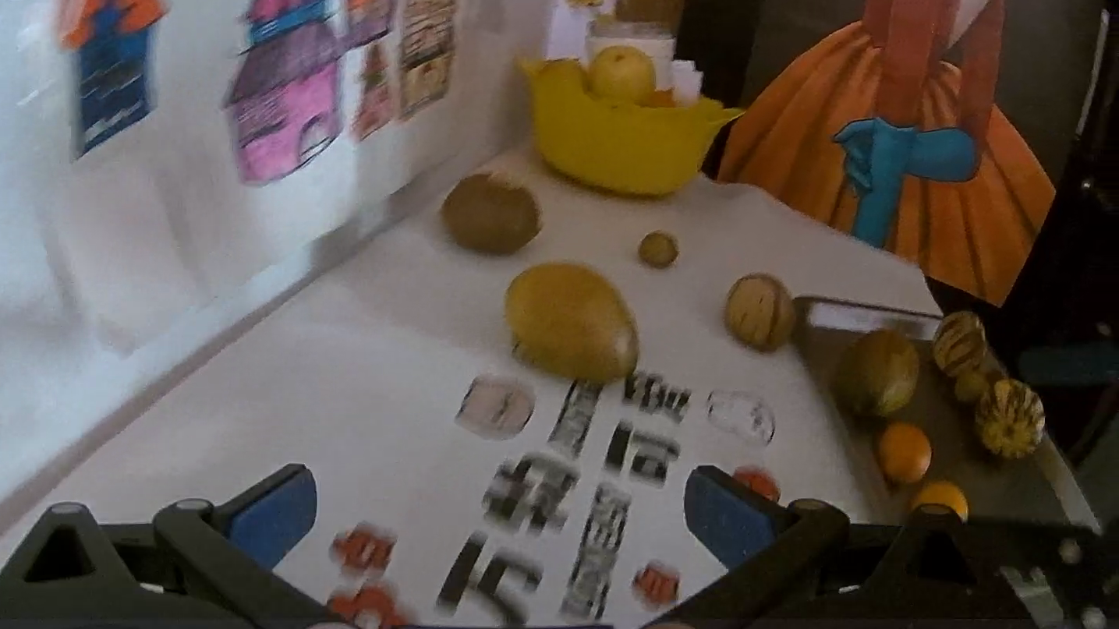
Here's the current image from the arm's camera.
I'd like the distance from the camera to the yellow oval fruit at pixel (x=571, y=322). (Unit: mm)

It's roughly 270 mm from the lens.

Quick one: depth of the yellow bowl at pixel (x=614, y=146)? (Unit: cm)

The camera is 47.6 cm from the yellow bowl at pixel (x=614, y=146).

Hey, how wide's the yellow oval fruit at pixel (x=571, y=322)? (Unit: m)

Something like 0.065 m.

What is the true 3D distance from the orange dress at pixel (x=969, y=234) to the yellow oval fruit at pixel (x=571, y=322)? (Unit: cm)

approx 88.0 cm

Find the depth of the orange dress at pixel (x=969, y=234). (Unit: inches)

The camera is 28.1 in from the orange dress at pixel (x=969, y=234).

